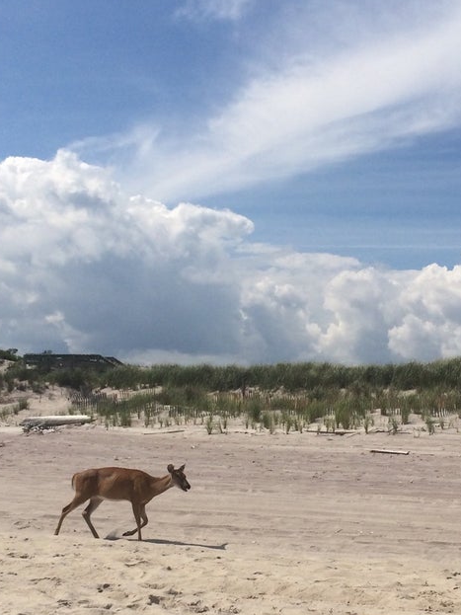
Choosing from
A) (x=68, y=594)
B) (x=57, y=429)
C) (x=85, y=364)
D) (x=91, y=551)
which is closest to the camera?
(x=68, y=594)

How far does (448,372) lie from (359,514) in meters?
16.4

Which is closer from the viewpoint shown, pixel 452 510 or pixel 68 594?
pixel 68 594

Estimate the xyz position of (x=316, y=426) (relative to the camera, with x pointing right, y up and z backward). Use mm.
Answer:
(2030, -2839, -20971)

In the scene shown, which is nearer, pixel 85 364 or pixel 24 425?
pixel 24 425

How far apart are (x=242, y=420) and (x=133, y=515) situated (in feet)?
34.4

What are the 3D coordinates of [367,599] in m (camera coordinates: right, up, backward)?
(1.20, -2.57, -7.71)

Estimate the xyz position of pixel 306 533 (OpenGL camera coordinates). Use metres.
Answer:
(0.94, -2.80, -10.92)

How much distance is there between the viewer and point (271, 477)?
1506 cm

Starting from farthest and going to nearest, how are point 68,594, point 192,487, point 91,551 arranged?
point 192,487 > point 91,551 > point 68,594

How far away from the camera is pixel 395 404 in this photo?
2303 cm

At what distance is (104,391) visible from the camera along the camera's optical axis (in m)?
32.9

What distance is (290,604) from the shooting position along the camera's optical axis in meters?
7.59

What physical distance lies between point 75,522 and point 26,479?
4099 mm

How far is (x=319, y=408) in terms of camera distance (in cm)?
2264

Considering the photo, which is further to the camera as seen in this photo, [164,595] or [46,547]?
[46,547]

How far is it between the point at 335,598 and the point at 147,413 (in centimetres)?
1658

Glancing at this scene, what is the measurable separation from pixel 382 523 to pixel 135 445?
8.90m

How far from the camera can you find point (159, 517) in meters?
12.4

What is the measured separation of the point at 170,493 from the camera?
14225 mm

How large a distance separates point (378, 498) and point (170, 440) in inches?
291

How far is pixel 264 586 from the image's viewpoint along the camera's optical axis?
8162 mm

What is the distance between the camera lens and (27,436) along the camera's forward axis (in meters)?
21.5
